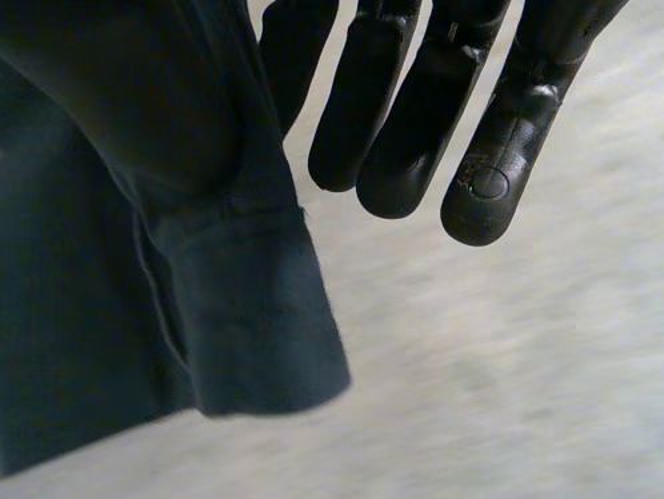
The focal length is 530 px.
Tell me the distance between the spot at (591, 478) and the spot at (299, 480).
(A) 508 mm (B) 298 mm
B
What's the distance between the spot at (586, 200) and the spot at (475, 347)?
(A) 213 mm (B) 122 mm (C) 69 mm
A
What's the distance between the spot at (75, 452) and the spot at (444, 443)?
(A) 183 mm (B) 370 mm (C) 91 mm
B
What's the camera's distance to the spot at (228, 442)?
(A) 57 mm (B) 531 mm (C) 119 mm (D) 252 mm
B
